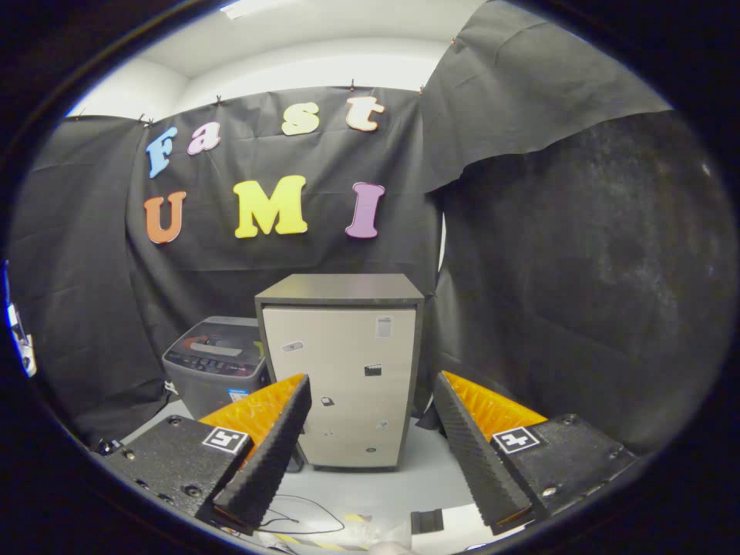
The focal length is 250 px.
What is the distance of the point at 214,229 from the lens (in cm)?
104.0

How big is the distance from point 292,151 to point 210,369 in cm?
111.6

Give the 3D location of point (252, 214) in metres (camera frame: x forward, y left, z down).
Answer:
(1.053, 0.560, -0.343)

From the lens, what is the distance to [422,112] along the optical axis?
3.266ft

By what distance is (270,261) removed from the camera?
1.113 m

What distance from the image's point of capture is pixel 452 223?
101.7cm

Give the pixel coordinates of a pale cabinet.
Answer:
(339, 362)

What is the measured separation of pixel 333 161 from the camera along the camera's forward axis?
1045 mm

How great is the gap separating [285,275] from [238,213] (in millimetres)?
430

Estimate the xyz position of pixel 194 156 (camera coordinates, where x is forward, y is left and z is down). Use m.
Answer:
(0.939, 0.980, -0.773)

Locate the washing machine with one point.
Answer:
(216, 358)

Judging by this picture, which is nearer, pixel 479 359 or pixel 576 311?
pixel 576 311

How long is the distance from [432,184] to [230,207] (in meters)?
0.958

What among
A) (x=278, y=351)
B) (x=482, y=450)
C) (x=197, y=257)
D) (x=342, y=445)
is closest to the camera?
(x=482, y=450)

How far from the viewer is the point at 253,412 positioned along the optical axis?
0.096 m

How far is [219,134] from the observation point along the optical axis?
37.22 inches

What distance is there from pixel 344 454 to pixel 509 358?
721mm

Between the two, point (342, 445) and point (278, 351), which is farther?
point (342, 445)

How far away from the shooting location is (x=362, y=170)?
1.081 meters
